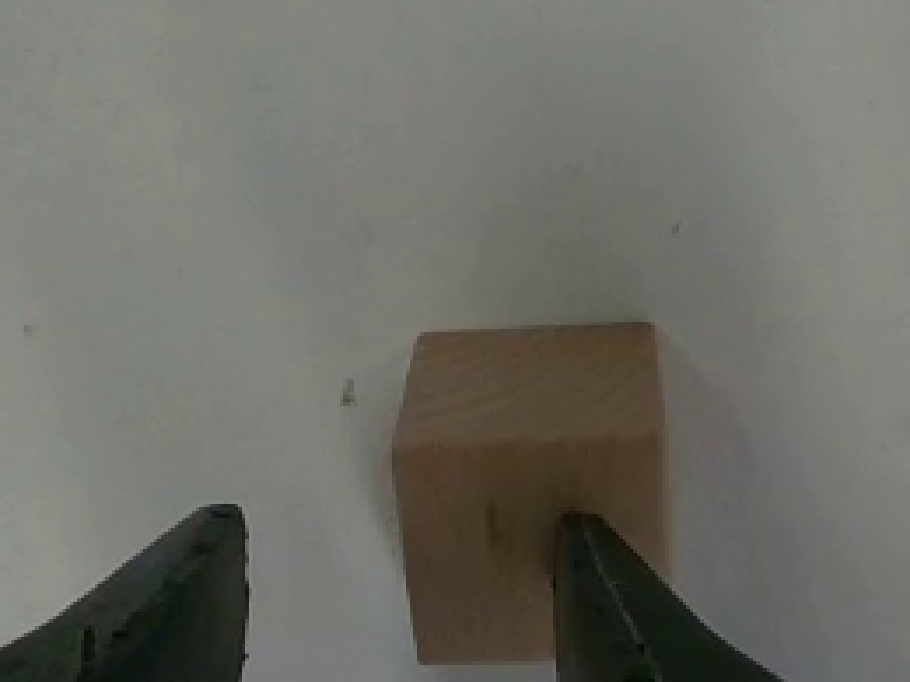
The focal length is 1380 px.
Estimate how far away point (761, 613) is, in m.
0.188
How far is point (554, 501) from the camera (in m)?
0.151
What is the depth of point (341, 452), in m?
0.181
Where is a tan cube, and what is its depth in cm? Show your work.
Pixel: (530, 428)
Endpoints: (523, 329), (538, 658)
Span in the image = √((538 - 523)² + (658 - 329)²) = 329 px
Actual span ≈ 3.9 cm
Distance from the camera = focal length × actual span / span in the image = 1380 × 3.9 / 329 = 16.4 cm
